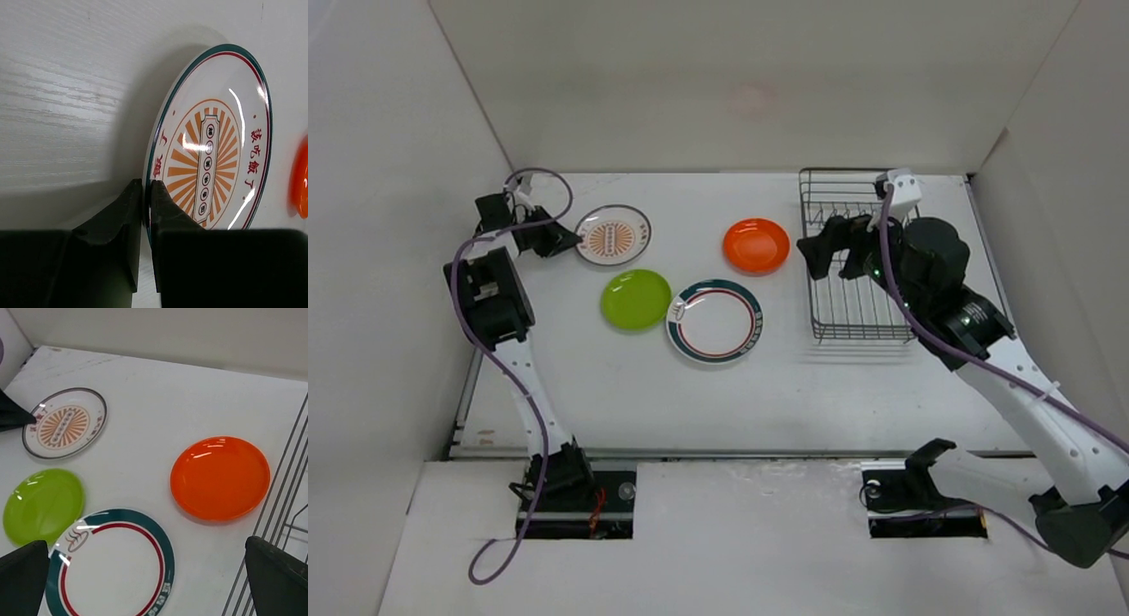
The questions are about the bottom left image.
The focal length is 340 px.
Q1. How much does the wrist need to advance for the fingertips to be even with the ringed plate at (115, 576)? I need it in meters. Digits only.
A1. 0.153

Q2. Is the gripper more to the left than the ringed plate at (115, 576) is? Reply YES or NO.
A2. NO

